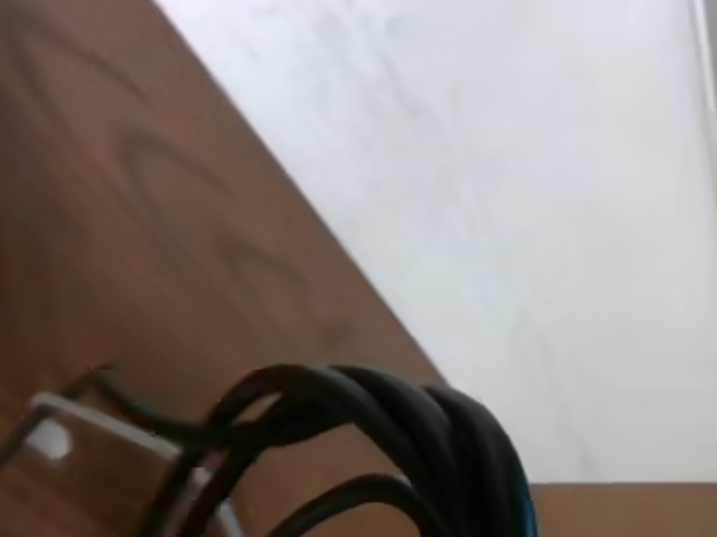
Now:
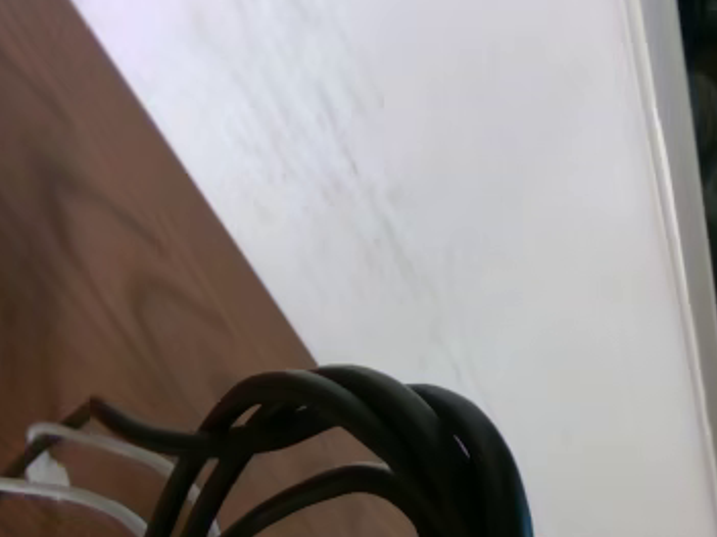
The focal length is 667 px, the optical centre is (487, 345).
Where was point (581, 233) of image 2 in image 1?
[601, 59]
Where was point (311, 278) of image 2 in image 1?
[310, 129]
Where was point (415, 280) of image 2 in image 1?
[422, 125]
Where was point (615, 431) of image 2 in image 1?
[638, 282]
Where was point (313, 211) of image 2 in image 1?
[306, 50]
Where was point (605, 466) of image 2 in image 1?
[627, 319]
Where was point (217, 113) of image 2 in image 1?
out of view
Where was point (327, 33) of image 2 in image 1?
out of view
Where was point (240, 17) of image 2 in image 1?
out of view
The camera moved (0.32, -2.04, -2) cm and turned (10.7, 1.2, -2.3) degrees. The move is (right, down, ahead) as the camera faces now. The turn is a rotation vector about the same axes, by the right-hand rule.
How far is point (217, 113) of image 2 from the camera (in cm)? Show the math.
Match in image 1: out of view, so can't triangulate
Depth by eye ≈ 48.2 cm
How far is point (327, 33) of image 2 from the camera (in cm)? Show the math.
Match in image 1: out of view, so can't triangulate
Depth by eye ≈ 42.6 cm
